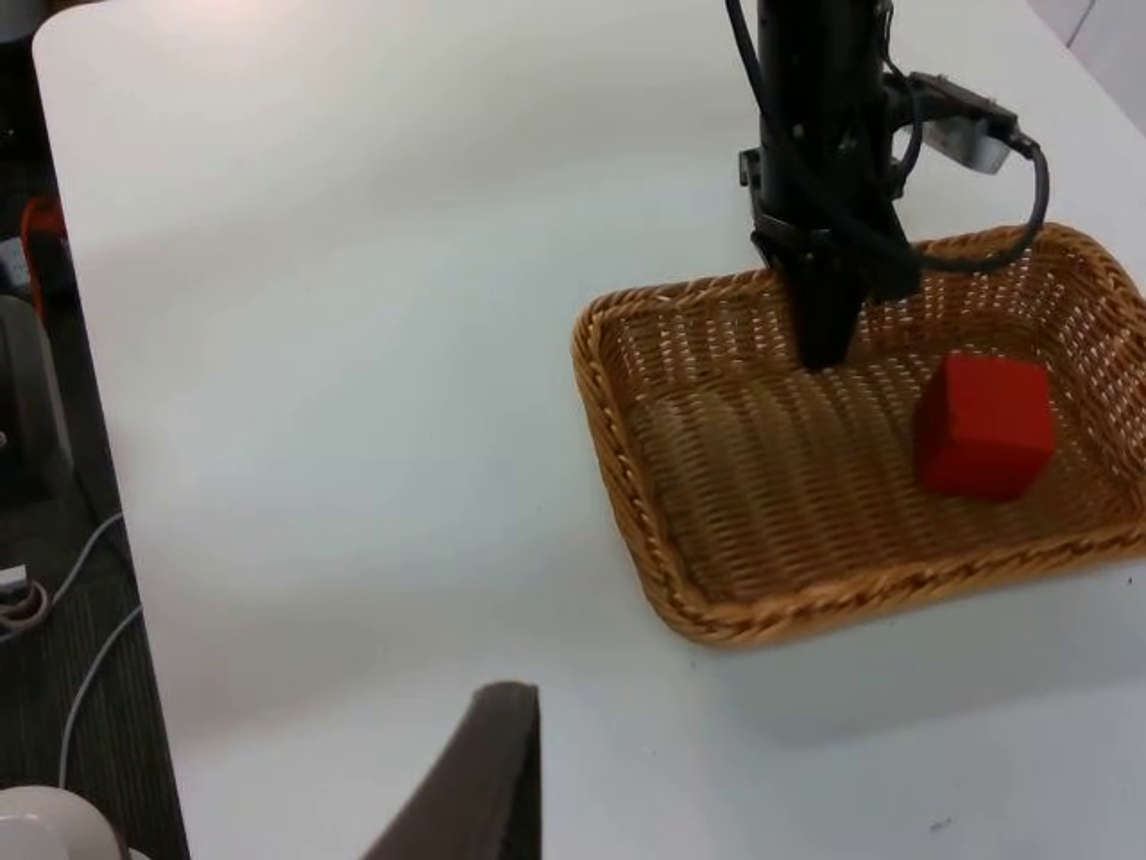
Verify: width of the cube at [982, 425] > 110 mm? no
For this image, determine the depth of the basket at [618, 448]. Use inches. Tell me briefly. Along the camera's viewing axis, the basket at [618, 448] is 20 in out.
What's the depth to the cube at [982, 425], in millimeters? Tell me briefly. The range from the camera to the cube at [982, 425] is 530 mm.
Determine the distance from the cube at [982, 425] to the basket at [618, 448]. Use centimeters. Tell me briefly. Between the cube at [982, 425] and the basket at [618, 448], the distance is 18 cm.
